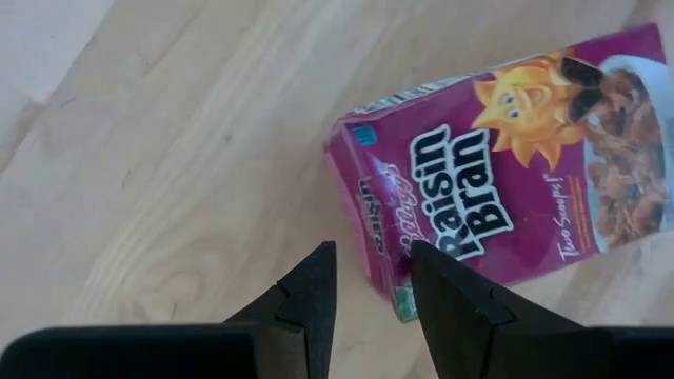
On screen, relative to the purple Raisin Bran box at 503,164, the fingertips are lower.
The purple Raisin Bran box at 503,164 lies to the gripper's right.
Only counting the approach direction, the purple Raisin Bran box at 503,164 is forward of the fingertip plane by 0.013 m.
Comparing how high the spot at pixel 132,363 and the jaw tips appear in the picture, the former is lower.
